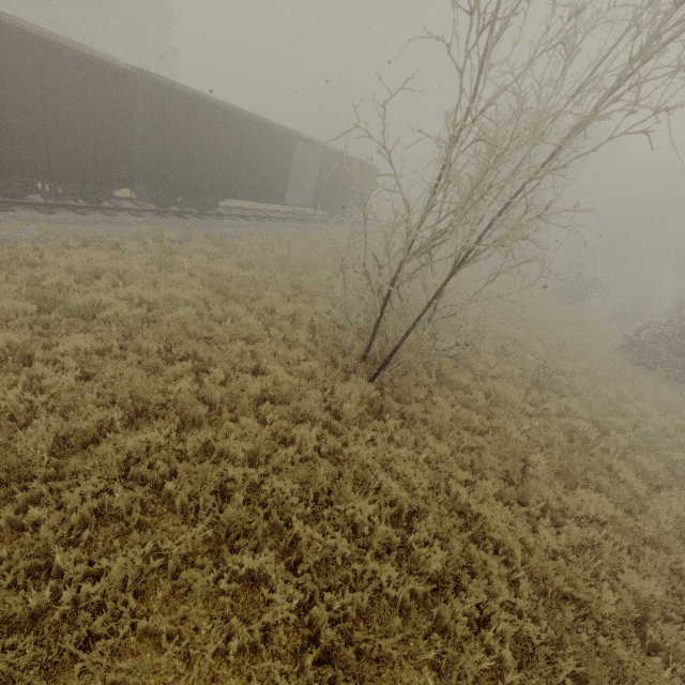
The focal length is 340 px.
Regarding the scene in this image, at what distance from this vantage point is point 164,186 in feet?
45.4

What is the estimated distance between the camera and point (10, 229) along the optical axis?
32.6 ft

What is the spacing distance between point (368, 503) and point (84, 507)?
3.97m

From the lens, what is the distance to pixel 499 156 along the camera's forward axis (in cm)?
650

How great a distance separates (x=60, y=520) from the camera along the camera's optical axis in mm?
4023

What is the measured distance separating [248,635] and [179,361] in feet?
18.1

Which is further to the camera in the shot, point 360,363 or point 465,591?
point 360,363

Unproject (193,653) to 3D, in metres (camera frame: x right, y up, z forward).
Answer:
(-1.63, -3.40, 3.74)

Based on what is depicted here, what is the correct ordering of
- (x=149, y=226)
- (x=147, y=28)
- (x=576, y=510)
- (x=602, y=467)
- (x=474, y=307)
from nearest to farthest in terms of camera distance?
(x=576, y=510) < (x=602, y=467) < (x=149, y=226) < (x=474, y=307) < (x=147, y=28)

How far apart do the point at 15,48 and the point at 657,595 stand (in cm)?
1827

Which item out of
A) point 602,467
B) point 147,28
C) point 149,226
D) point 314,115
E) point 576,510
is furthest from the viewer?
point 314,115

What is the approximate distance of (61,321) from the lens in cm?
762

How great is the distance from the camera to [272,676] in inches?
141

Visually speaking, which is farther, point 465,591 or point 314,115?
point 314,115

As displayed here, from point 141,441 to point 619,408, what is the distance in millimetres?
15203

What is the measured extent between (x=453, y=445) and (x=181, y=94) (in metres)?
15.1

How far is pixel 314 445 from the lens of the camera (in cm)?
636

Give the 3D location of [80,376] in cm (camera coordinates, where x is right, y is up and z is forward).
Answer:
(-463, -60, 606)

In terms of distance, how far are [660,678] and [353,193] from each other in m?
27.1

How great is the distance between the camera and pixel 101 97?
35.5 feet

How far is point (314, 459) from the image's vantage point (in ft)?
21.2

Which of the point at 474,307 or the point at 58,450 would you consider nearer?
the point at 58,450

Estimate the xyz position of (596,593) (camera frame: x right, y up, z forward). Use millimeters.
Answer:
(3946, -3896, 5316)
